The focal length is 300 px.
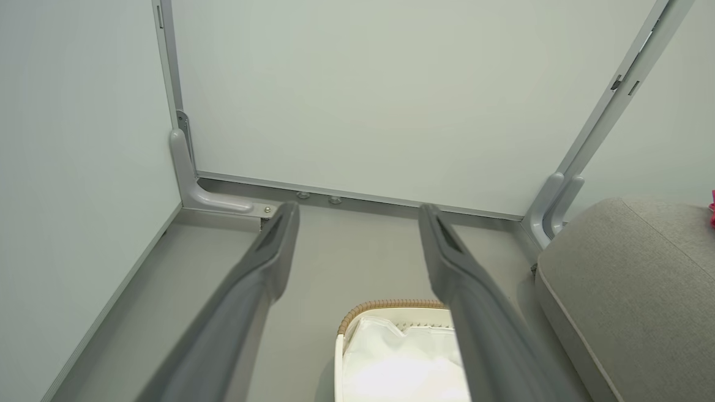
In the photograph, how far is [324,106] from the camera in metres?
0.697

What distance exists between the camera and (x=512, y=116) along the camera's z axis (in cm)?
72.7

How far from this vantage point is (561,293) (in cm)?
58.4

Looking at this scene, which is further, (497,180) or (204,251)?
(497,180)

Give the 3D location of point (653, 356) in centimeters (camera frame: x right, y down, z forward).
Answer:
(44.3, 23.2, 40.3)

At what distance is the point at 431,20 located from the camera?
609 mm

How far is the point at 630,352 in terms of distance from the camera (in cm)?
43.6

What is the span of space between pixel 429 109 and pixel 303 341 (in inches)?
22.93

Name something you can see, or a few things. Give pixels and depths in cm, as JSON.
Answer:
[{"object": "seat", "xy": [636, 292], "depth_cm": 44.8}]

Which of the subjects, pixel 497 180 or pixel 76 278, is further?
pixel 497 180

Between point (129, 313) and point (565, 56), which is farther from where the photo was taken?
point (565, 56)

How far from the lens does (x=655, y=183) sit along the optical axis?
2.776 feet

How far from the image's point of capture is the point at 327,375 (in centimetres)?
50.0

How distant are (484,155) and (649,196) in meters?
0.345

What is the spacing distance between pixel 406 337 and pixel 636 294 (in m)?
0.376

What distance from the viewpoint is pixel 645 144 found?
0.777 metres

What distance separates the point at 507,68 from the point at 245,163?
0.669 m

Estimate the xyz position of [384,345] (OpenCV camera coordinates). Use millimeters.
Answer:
(47, 246, 487)
